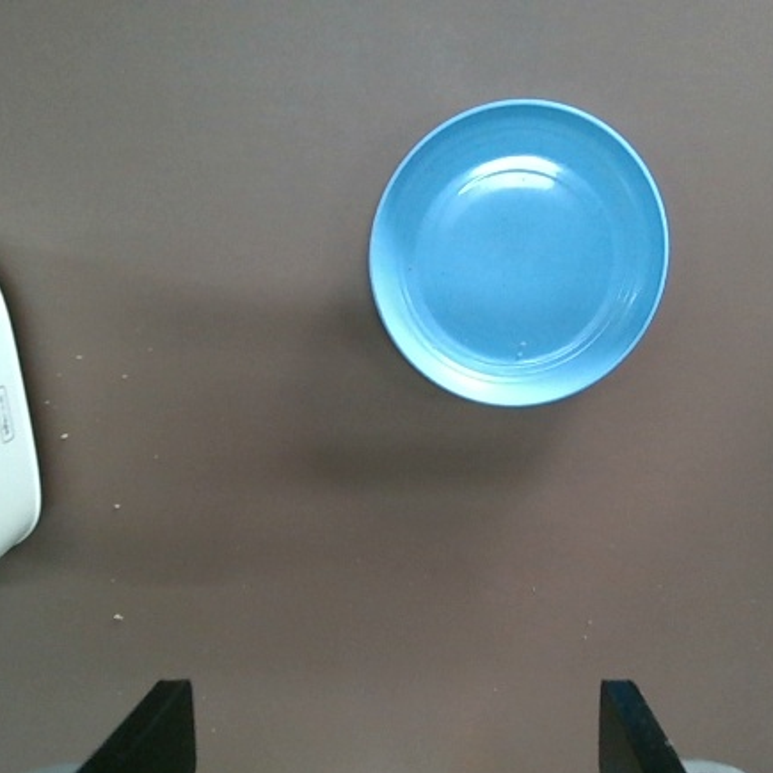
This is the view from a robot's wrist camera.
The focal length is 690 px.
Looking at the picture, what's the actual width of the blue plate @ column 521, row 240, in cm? 19.7 cm.
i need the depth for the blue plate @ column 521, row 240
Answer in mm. 470 mm.
